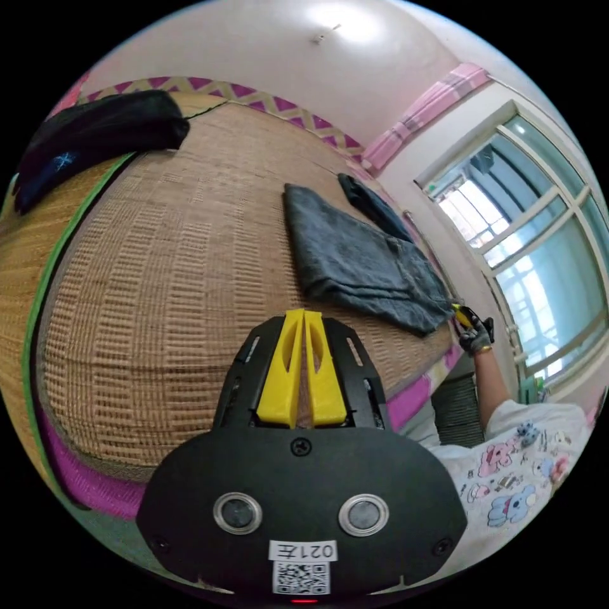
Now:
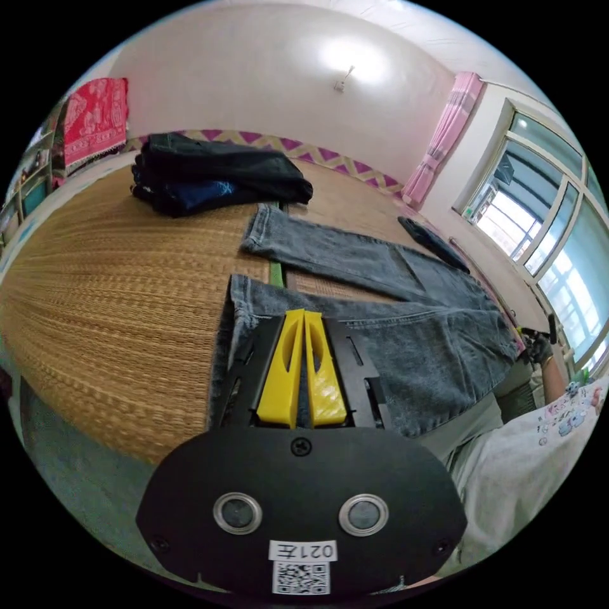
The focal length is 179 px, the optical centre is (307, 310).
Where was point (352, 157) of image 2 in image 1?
[312, 111]
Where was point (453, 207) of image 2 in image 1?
[415, 180]
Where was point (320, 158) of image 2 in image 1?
[274, 108]
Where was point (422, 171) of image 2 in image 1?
[389, 137]
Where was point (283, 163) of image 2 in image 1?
[157, 101]
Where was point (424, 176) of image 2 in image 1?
[390, 143]
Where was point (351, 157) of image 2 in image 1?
[311, 111]
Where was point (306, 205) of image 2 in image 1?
[183, 147]
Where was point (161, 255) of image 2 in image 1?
out of view
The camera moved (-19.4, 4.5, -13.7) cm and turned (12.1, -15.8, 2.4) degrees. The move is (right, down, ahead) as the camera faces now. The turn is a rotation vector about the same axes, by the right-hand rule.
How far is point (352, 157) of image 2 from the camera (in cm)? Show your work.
Same point in image 1: (312, 111)
Lens distortion: too large to triangulate
Depth ≈ 154.1 cm
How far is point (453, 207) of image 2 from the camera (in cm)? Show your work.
Same point in image 1: (415, 180)
Lens distortion: too large to triangulate
Depth ≈ 127.6 cm
